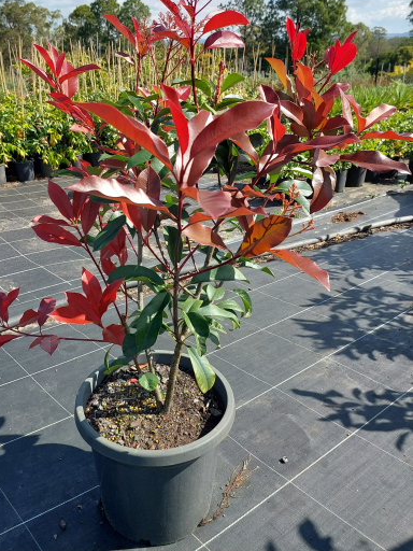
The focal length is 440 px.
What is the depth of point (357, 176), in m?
6.271
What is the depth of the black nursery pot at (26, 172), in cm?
618.0
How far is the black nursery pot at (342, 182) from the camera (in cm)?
597.5
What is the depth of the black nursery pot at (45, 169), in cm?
644.3
